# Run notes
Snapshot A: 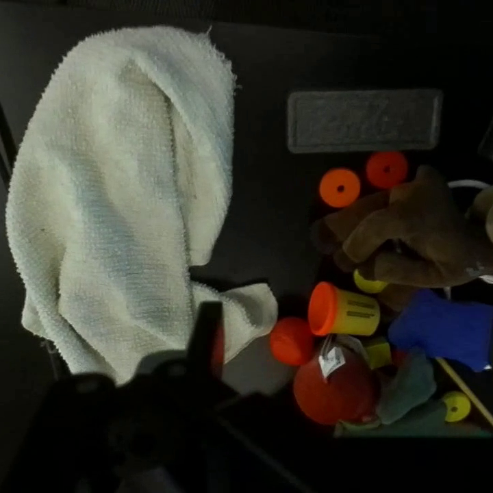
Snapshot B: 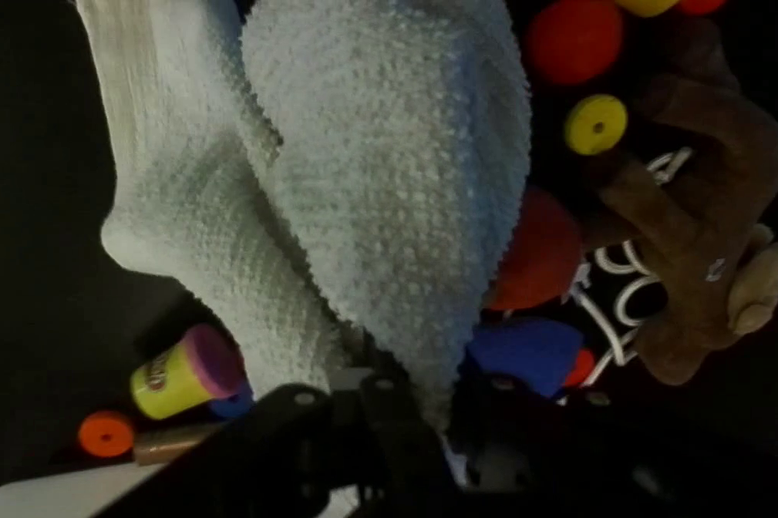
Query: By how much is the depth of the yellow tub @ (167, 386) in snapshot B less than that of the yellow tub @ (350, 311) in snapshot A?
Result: 3.9 in
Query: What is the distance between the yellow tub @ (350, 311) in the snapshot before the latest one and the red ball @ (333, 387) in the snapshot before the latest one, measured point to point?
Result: 2.9 in
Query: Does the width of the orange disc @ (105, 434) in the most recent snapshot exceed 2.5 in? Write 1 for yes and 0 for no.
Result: 0
